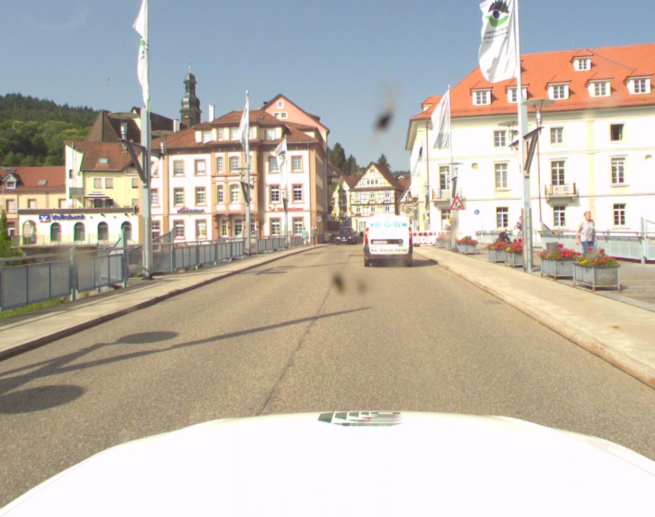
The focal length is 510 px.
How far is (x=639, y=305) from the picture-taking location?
801 cm

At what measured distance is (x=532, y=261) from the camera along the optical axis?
56.8 ft

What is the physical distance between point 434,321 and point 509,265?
922 centimetres

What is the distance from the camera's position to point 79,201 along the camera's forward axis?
70899 millimetres

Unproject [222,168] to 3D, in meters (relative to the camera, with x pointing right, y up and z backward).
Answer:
(-10.95, 9.43, -53.49)

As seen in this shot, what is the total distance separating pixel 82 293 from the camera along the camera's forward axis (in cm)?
1136

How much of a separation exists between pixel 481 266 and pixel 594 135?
29408mm

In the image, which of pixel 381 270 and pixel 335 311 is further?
pixel 381 270

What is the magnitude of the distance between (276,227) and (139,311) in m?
44.6

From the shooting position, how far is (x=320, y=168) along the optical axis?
188ft

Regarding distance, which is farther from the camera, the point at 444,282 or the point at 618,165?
the point at 618,165

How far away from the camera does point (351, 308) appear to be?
30.2ft

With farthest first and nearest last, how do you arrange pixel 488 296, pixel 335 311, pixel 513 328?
pixel 488 296 > pixel 335 311 > pixel 513 328

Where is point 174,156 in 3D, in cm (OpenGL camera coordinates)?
(-1635, 1099, -5491)

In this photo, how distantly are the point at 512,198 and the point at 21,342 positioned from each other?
128ft

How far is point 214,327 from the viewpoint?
7979 mm

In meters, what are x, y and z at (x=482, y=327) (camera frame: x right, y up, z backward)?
(2.28, -0.99, -7.39)

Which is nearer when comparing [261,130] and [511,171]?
[511,171]

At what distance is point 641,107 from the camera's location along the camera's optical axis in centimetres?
3747

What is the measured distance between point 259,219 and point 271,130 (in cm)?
959

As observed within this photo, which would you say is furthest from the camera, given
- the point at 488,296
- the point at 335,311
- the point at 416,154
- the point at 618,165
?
the point at 416,154

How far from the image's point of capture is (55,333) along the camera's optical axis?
24.6 ft

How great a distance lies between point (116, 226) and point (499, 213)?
130ft
